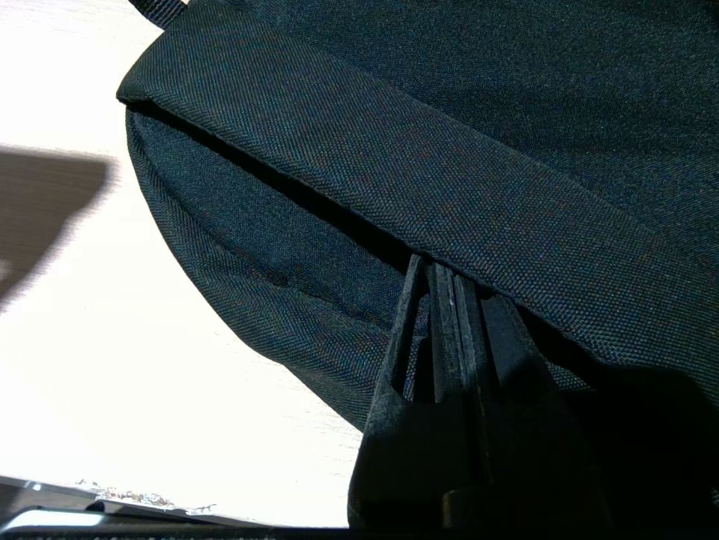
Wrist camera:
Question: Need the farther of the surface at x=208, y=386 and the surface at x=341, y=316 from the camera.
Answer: The surface at x=208, y=386.

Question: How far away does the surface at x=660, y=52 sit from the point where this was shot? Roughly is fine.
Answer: Around 16 centimeters.

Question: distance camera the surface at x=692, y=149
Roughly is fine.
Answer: Around 15 centimeters.

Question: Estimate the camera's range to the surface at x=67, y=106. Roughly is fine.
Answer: Around 32 centimeters.

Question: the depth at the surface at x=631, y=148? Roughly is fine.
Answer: Around 15 centimeters.

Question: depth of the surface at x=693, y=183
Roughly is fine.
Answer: Around 14 centimeters.

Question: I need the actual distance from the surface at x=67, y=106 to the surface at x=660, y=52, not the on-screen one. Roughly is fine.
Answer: Around 32 centimeters.

